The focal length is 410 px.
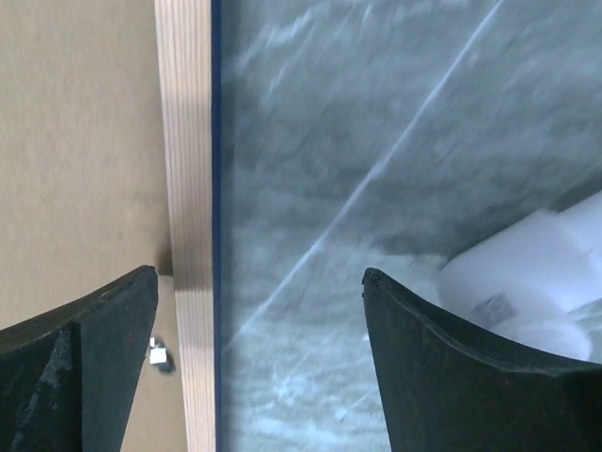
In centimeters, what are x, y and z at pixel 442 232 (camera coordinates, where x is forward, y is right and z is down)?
(16.1, 5.4, 0.2)

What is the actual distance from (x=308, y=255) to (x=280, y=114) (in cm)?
5.8

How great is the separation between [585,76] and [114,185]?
6.35 inches

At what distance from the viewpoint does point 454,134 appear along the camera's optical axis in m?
0.14

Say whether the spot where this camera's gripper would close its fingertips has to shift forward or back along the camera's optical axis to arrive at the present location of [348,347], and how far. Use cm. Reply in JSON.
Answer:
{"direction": "forward", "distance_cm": 4.4}

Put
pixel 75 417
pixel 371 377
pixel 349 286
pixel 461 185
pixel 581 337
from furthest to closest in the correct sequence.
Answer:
1. pixel 371 377
2. pixel 349 286
3. pixel 461 185
4. pixel 581 337
5. pixel 75 417

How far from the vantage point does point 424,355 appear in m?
0.09

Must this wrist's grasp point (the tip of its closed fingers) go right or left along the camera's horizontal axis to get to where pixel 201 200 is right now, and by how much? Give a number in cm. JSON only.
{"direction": "left", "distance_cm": 2.0}

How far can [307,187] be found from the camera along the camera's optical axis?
0.493 feet

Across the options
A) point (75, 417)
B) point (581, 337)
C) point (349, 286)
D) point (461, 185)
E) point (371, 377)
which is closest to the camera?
point (75, 417)

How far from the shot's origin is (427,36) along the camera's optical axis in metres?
0.12

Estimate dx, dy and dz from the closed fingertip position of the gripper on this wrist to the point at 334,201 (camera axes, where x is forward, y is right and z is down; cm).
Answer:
(0.5, 2.8, -2.7)

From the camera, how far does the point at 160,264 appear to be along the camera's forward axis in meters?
0.16

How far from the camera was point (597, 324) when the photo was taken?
0.609 feet

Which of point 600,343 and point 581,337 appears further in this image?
point 600,343

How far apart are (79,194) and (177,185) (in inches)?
1.60

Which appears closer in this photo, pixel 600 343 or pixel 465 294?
pixel 465 294

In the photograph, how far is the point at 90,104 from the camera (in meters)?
0.13

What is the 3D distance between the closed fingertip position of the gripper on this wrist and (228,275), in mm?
27

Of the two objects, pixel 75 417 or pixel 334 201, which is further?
pixel 334 201

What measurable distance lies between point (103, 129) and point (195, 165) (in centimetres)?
3.4

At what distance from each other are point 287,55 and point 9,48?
0.09 m

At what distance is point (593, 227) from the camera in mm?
139

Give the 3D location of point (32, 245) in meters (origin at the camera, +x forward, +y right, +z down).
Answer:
(0.158, -0.109, 0.008)

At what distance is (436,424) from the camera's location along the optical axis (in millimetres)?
83

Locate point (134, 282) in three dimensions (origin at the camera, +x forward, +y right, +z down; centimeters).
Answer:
(12.1, -5.1, 1.7)

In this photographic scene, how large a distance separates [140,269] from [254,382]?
0.333 feet
